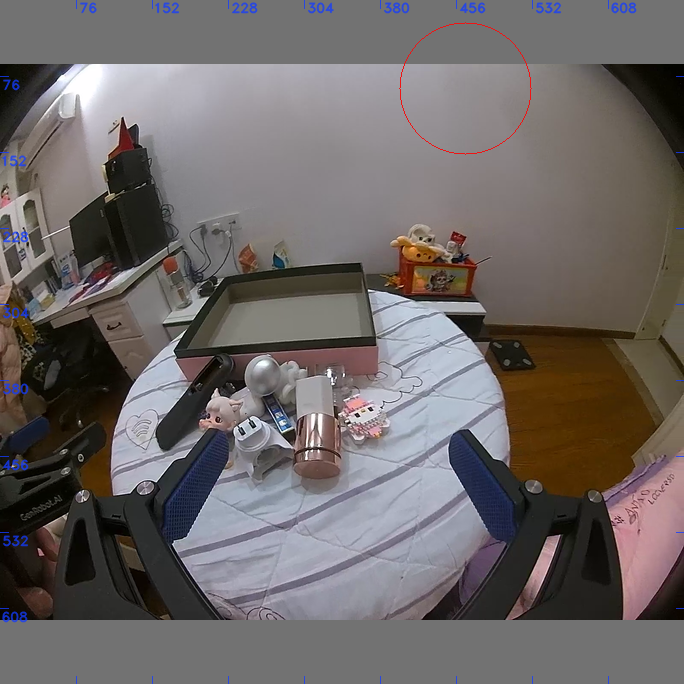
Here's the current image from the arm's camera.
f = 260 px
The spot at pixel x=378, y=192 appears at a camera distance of one hundred three centimetres.
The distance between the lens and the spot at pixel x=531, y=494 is six centimetres.
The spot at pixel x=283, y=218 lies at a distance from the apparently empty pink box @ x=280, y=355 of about one hundred five centimetres.
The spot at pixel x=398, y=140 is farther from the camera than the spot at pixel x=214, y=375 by fifty-five centimetres.
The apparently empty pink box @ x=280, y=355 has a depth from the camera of thirty-three centimetres.
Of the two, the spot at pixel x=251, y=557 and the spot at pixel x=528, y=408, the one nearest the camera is the spot at pixel x=251, y=557.
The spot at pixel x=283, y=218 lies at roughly one hundred twelve centimetres from the camera.
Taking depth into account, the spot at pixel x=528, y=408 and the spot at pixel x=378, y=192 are one hundred twenty-seven centimetres apart.
